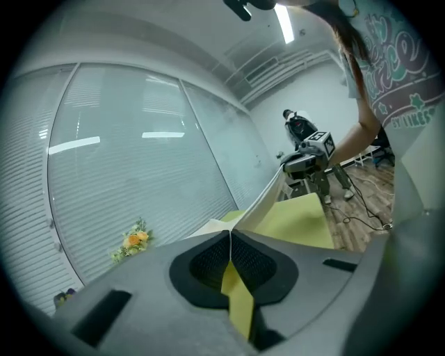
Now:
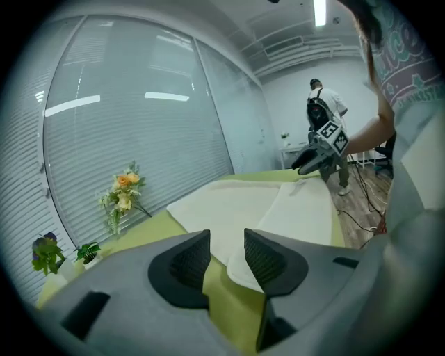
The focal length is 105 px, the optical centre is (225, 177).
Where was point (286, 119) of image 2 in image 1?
[278, 138]
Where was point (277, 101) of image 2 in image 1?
[265, 124]
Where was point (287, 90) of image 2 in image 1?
[273, 111]
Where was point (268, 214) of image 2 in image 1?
hidden
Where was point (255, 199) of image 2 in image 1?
hidden
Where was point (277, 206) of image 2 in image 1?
hidden
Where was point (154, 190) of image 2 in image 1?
[162, 241]
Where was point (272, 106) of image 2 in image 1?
[262, 128]
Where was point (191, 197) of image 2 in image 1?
hidden
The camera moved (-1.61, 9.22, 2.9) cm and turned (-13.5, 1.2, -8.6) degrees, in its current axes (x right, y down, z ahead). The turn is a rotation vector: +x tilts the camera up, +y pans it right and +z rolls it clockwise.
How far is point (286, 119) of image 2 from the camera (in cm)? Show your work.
Same point in image 1: (278, 138)
Lens distortion: too large to triangulate
Depth ≈ 211.7 cm
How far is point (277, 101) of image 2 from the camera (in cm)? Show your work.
Same point in image 1: (265, 124)
Lens distortion: too large to triangulate
Depth ≈ 212.2 cm
